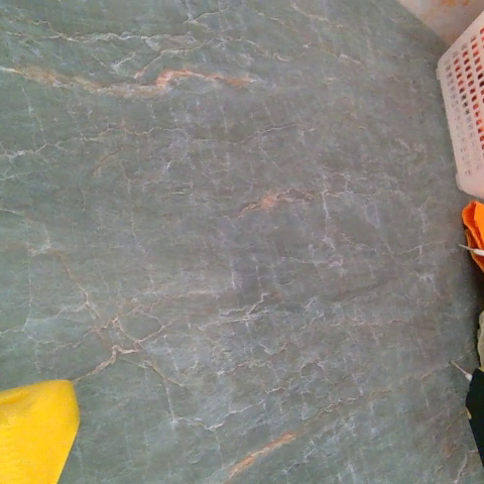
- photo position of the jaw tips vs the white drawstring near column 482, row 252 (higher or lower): lower
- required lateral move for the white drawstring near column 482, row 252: right
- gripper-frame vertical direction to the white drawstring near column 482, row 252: down
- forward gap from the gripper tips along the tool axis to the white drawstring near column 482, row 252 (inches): 12.8
